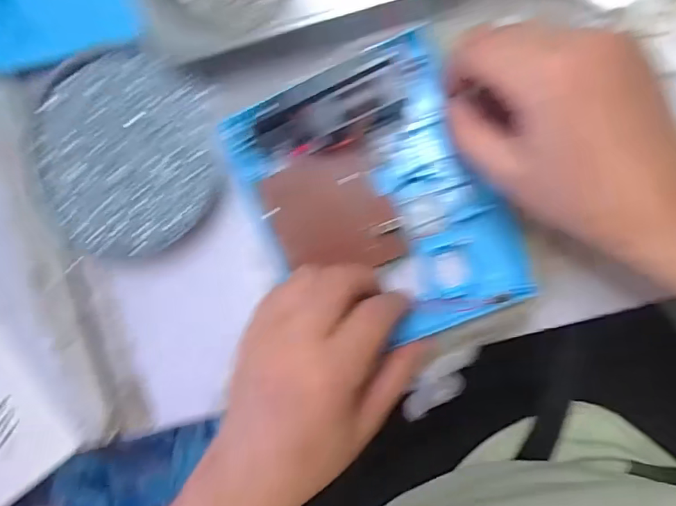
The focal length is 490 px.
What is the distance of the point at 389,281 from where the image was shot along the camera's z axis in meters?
0.284

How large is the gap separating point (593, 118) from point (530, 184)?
0.039m

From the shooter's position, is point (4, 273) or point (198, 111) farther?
point (4, 273)

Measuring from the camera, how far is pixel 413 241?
11.20 inches

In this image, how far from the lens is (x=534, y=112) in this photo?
202 mm

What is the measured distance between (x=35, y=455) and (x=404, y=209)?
33.5cm

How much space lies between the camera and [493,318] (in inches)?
11.71

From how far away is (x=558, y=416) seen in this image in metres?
0.338

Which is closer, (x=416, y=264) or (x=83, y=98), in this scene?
(x=416, y=264)

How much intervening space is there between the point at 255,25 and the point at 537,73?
0.619 feet

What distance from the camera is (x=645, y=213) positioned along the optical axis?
200 millimetres

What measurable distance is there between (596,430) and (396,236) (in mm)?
204

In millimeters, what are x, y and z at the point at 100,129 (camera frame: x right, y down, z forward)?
(-160, -84, 331)

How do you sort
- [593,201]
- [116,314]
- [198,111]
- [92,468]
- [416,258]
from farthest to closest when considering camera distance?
[92,468]
[116,314]
[198,111]
[416,258]
[593,201]

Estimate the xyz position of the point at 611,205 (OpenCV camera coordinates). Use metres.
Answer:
(0.114, -0.020, 0.205)

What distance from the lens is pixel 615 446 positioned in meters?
0.333

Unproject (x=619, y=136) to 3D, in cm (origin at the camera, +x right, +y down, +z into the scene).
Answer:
(11.0, -4.6, 19.1)

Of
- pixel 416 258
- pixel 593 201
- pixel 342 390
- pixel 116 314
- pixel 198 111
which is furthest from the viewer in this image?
pixel 116 314

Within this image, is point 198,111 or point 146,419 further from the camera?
point 146,419

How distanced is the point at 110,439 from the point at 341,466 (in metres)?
0.198

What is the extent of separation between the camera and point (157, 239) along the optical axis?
0.334 meters

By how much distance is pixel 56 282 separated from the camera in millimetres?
355

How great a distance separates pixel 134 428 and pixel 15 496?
10.8cm
